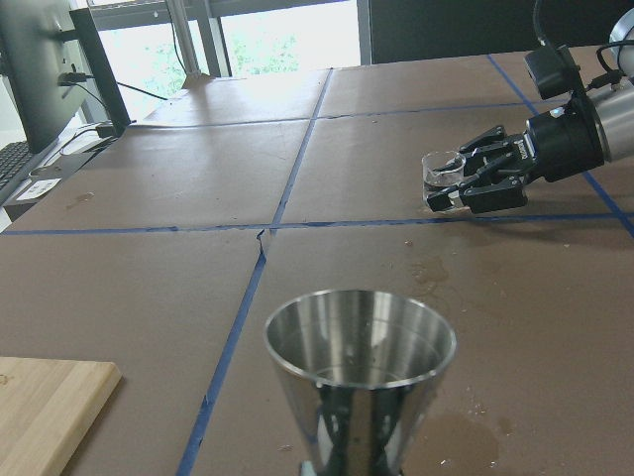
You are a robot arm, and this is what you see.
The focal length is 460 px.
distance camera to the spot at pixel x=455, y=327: 40.3 cm
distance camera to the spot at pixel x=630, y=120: 41.6 cm
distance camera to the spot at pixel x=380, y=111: 90.3 cm
